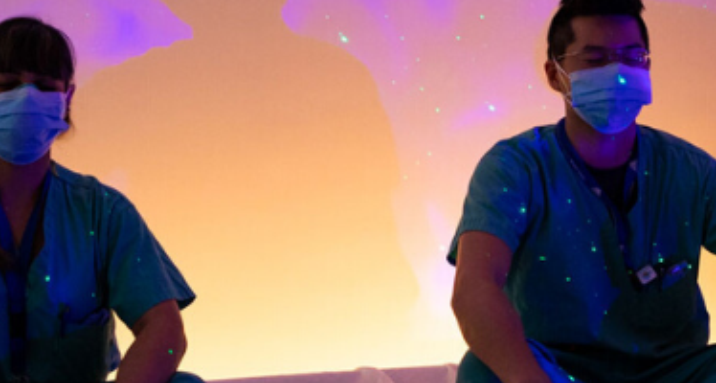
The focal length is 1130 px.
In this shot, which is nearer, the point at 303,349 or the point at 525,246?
the point at 525,246

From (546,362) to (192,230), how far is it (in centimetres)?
130

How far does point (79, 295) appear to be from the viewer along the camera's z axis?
1.70m

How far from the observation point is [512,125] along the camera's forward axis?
2815mm

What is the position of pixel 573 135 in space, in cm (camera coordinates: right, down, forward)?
(36, -9, 187)

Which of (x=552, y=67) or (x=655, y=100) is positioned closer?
(x=552, y=67)

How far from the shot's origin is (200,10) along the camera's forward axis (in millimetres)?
2681

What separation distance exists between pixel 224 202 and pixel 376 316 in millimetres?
467

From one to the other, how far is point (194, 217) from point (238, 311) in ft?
0.82

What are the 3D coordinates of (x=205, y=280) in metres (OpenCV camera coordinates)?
(-0.36, 0.21, 2.73)

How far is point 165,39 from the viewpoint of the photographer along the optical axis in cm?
267

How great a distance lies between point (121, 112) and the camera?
268 centimetres

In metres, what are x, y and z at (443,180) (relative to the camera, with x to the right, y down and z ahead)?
(0.21, -0.03, 2.82)

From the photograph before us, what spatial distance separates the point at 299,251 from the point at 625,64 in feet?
3.88

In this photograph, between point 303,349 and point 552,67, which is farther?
point 303,349

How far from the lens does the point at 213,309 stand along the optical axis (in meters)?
2.73

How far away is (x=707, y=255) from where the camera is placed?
2.93 metres

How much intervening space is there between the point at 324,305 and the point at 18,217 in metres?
1.17

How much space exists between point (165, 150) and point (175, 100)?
4.7 inches

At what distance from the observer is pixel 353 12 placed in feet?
8.96

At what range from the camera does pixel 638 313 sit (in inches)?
71.0
